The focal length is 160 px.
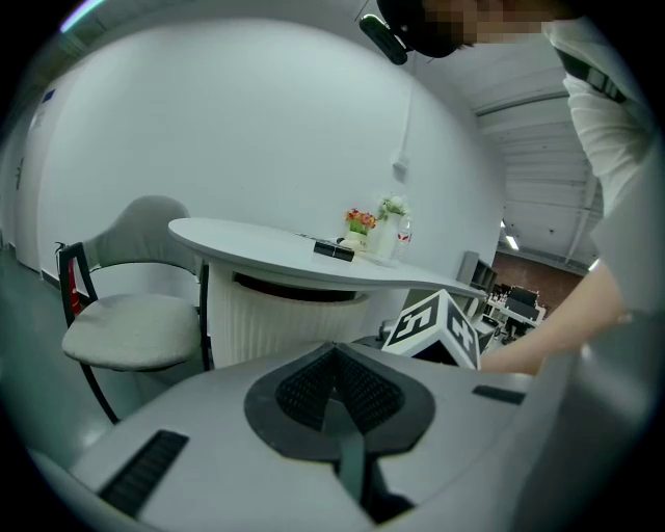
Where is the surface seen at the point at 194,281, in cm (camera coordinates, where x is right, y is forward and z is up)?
(-65.2, 60.6, -7.9)

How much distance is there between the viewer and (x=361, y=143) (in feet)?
2.387

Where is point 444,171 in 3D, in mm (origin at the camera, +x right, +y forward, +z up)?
(864, 951, 714)

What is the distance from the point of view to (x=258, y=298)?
18.6cm

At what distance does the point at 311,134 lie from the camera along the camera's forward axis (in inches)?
25.31

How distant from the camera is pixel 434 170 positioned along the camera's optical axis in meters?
0.920

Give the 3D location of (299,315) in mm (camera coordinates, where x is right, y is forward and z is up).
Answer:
(-42, 197, -67)

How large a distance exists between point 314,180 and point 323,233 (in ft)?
0.877

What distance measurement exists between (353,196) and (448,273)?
1108 mm

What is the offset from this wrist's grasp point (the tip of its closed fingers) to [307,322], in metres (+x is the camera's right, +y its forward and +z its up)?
(-0.041, 0.093, -0.025)

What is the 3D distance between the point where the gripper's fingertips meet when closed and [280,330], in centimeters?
12.2

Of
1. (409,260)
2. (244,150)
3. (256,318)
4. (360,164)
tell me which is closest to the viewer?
(256,318)

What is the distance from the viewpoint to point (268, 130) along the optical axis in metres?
0.578

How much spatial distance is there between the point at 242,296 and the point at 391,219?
804mm

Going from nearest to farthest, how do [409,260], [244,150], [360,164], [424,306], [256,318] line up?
[424,306] < [256,318] < [244,150] < [360,164] < [409,260]

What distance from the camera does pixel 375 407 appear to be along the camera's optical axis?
61mm

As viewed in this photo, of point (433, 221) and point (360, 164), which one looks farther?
point (433, 221)

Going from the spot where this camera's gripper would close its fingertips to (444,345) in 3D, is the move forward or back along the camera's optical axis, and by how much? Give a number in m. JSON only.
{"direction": "back", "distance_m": 0.026}

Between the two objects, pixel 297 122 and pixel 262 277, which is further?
pixel 297 122

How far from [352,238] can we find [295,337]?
597 mm

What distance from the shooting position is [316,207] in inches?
29.22

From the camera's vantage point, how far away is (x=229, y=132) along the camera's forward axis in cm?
52.1

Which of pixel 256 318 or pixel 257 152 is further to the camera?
pixel 257 152

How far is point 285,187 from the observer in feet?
2.217

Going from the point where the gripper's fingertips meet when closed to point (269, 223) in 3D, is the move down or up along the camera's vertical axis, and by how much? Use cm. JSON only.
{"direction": "up", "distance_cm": 24.3}

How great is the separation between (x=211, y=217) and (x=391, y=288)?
77.5 cm

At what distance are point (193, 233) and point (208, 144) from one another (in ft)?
2.406
